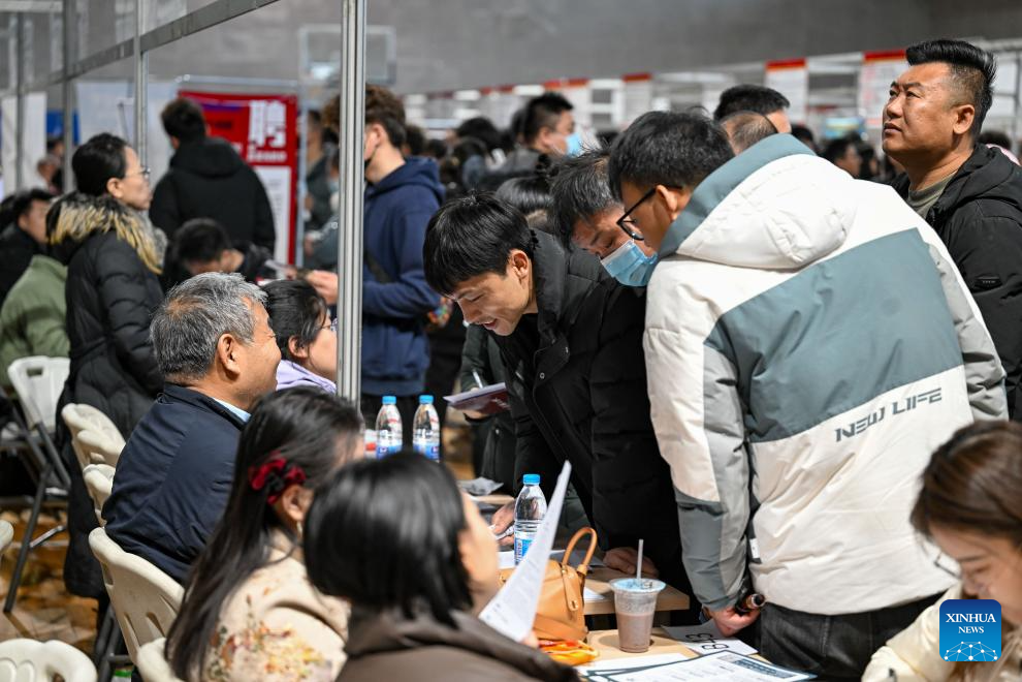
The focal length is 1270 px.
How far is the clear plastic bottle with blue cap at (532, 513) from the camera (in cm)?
282.2
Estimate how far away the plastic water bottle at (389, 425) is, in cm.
404.3
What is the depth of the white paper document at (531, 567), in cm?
176.5
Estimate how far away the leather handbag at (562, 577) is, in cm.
228.7
